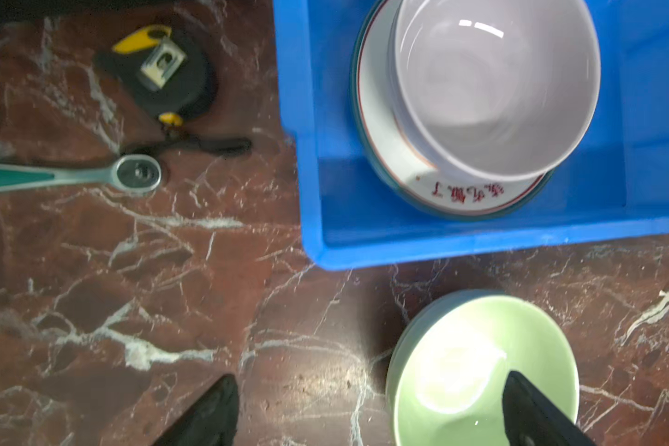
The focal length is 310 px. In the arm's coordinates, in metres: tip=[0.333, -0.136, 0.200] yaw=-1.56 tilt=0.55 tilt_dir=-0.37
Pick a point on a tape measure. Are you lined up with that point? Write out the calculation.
Tape measure: at (162, 73)
Going straight down, the gripper lands at: (319, 280)
Error right in the image ≈ -0.116 m
Error up in the image ≈ 0.149 m
Image right, in the arm's axes = (cos(yaw), sin(yaw)) = (cos(-1.56), sin(-1.56)) = (0.011, -1.000)
Image up, in the arm's axes = (-sin(yaw), cos(yaw)) = (1.000, 0.011)
Move = error right * image right + error up * image up = -0.116 * (0.011, -1.000) + 0.149 * (1.000, 0.011) = (0.148, 0.118) m
New position = tip + move = (0.333, -0.136) + (0.148, 0.118) = (0.481, -0.018) m
Length of the move = sqrt(0.148^2 + 0.118^2) = 0.189 m
Lined up (within 0.02 m)? 0.189 >= 0.02, so no
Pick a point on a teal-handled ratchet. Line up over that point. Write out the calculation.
Teal-handled ratchet: at (48, 174)
Going straight down, the gripper lands at: (319, 280)
Error right in the image ≈ -0.200 m
Error up in the image ≈ 0.082 m
Image right, in the arm's axes = (cos(yaw), sin(yaw)) = (cos(-1.56), sin(-1.56)) = (0.011, -1.000)
Image up, in the arm's axes = (-sin(yaw), cos(yaw)) = (1.000, 0.011)
Move = error right * image right + error up * image up = -0.200 * (0.011, -1.000) + 0.082 * (1.000, 0.011) = (0.080, 0.201) m
New position = tip + move = (0.333, -0.136) + (0.080, 0.201) = (0.413, 0.065) m
Length of the move = sqrt(0.080^2 + 0.201^2) = 0.216 m
Lined up to begin with (within 0.02 m)? 0.216 >= 0.02, so no
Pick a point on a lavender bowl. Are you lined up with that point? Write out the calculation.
Lavender bowl: at (498, 59)
Going straight down, the gripper lands at: (319, 280)
Error right in the image ≈ 0.144 m
Error up in the image ≈ 0.177 m
Image right, in the arm's axes = (cos(yaw), sin(yaw)) = (cos(-1.56), sin(-1.56)) = (0.011, -1.000)
Image up, in the arm's axes = (-sin(yaw), cos(yaw)) = (1.000, 0.011)
Move = error right * image right + error up * image up = 0.144 * (0.011, -1.000) + 0.177 * (1.000, 0.011) = (0.179, -0.142) m
New position = tip + move = (0.333, -0.136) + (0.179, -0.142) = (0.512, -0.278) m
Length of the move = sqrt(0.179^2 + (-0.142)^2) = 0.228 m
Lined up (within 0.02 m)? 0.228 >= 0.02, so no
